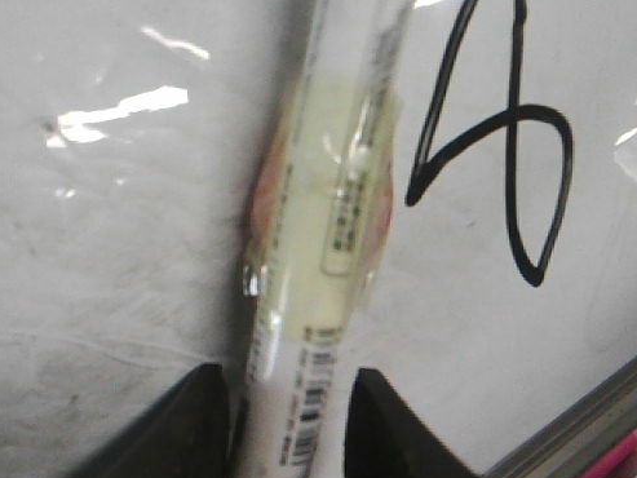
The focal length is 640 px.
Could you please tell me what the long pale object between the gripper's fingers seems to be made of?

It seems to be made of plastic.

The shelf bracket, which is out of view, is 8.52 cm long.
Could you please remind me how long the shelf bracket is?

The shelf bracket is 8.52 cm long.

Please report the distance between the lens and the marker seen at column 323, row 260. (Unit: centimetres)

10.3 cm

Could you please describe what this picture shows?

A pale, pen-like object with dark printing is between two black gripper fingers above a shiny greyish surface, with a blurry reddish and yellowish item behind it and a thin black looped cord nearby.

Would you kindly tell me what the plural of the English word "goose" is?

The plural of "goose" is "geese".

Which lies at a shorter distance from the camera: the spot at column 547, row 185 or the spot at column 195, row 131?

the spot at column 195, row 131

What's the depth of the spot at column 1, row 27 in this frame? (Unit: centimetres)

8.3 cm

